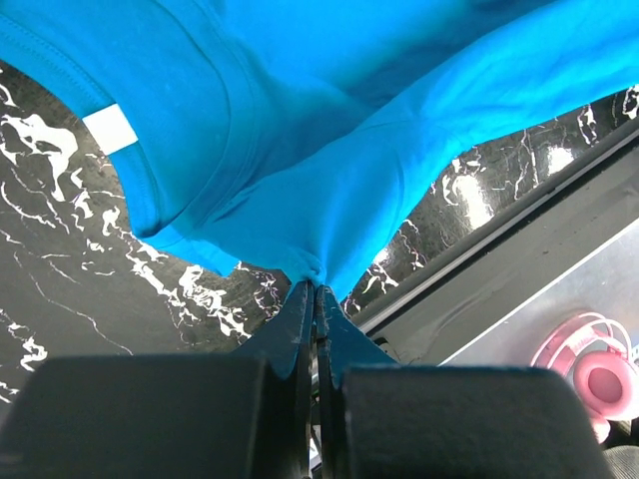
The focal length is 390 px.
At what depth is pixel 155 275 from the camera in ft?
1.035

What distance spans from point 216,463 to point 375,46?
305 millimetres

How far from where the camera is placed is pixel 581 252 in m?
0.513

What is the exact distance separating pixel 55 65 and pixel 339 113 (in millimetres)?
181

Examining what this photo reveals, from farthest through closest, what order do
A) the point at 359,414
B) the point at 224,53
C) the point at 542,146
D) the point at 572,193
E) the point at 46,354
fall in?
the point at 572,193, the point at 542,146, the point at 46,354, the point at 224,53, the point at 359,414

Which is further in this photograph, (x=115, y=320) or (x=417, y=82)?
(x=115, y=320)

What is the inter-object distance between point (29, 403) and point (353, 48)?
0.970 ft

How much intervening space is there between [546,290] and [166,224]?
490 mm

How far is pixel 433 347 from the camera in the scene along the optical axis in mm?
489

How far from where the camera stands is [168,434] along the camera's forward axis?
30 mm

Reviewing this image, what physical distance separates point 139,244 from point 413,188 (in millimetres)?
209

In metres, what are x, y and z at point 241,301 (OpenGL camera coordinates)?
(-0.073, -0.054, -0.358)

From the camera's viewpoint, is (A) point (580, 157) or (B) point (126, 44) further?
(A) point (580, 157)

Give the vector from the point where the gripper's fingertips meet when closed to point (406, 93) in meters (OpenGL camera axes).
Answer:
(0.057, 0.115, -0.099)

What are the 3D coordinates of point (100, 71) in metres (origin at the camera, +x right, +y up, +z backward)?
(-0.135, 0.105, -0.236)

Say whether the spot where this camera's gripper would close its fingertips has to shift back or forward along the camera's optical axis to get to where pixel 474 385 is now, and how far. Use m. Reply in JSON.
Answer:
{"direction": "back", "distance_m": 0.117}

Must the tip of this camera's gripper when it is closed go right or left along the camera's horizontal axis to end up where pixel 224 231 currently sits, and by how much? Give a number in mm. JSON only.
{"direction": "left", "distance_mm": 65}

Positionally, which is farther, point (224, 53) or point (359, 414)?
point (224, 53)

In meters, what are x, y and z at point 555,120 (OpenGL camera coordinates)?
(0.242, 0.127, -0.397)

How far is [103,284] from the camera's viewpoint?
303 mm

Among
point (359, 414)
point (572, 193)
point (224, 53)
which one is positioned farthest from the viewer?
point (572, 193)

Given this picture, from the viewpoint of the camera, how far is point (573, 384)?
56.8cm

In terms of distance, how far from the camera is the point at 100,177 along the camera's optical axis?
268mm

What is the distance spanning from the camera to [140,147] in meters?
0.261

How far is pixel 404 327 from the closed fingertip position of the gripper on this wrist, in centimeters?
33.1

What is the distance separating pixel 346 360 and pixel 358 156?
169mm

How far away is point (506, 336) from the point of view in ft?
1.772
